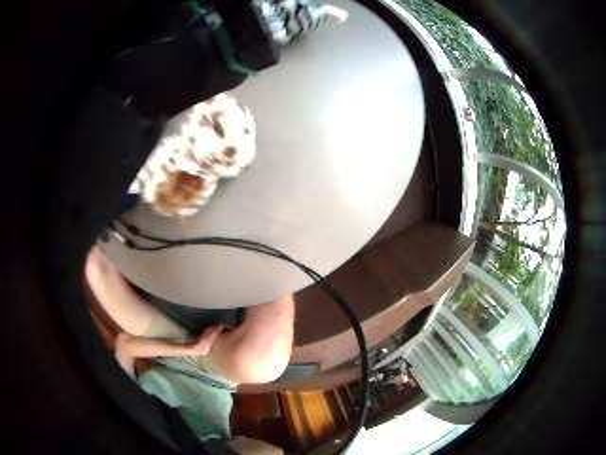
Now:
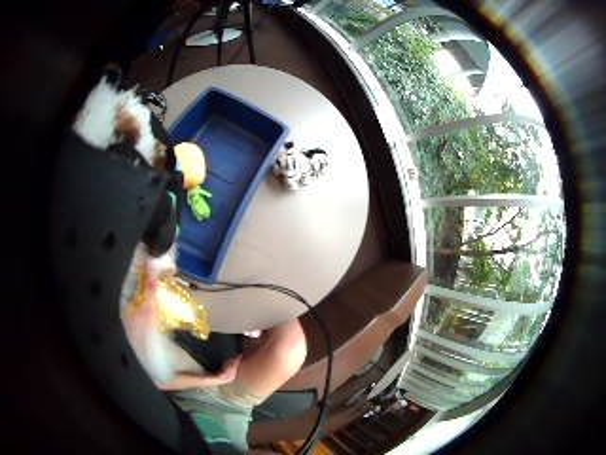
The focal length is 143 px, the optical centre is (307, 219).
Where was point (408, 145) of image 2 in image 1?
[459, 79]
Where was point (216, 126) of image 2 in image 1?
out of view
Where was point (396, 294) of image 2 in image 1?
[436, 269]
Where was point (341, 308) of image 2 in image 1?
[363, 274]
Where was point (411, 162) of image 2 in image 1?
[465, 99]
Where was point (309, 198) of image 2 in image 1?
[294, 75]
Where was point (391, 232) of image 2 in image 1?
[437, 184]
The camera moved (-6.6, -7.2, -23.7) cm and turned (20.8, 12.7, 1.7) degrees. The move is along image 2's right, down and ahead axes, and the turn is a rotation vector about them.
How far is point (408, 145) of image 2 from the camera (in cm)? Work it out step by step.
Match in image 1: (459, 79)
Lens distortion: too large to triangulate
Estimated depth ≈ 99.9 cm
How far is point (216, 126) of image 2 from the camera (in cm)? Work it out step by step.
Match in image 1: out of view, so can't triangulate
Estimated depth ≈ 30.1 cm
